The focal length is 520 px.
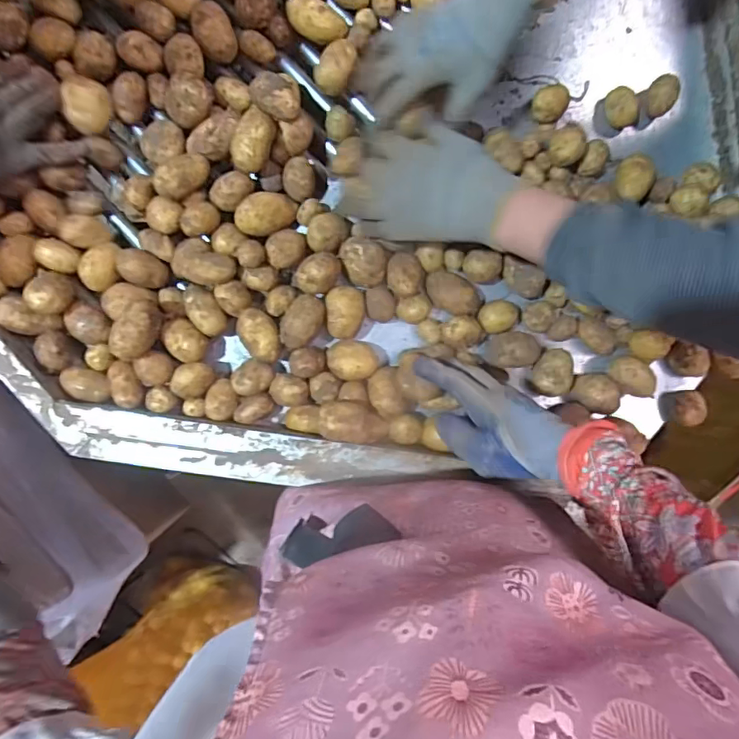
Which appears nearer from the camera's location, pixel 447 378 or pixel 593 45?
pixel 447 378

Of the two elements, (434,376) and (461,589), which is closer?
(461,589)

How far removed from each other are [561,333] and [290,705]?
1.560 ft

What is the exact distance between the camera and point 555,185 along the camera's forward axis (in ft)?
1.786

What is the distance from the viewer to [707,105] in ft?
1.904

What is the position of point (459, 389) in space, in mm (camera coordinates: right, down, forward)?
(81, 18, 467)

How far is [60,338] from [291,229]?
0.864ft

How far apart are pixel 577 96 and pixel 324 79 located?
288 mm

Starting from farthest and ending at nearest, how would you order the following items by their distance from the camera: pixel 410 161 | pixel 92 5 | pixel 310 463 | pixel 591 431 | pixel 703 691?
pixel 92 5
pixel 310 463
pixel 410 161
pixel 591 431
pixel 703 691

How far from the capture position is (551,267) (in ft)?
1.349

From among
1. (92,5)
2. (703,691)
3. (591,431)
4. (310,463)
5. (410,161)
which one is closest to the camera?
(703,691)

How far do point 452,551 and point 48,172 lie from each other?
20.55 inches

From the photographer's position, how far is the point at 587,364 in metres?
0.595

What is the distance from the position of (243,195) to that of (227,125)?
73 millimetres

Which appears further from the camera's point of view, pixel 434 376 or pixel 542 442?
pixel 434 376

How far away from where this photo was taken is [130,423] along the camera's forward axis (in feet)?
1.680

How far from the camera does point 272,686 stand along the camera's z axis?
19.6 cm

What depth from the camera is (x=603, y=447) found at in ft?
1.256

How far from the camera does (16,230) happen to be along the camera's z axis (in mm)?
538

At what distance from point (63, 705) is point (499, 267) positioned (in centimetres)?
51.1

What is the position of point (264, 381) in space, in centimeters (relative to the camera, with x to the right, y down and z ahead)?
(-10.8, 1.2, 53.9)

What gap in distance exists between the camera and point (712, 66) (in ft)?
1.888

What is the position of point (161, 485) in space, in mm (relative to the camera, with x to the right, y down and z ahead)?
(-347, 192, 877)
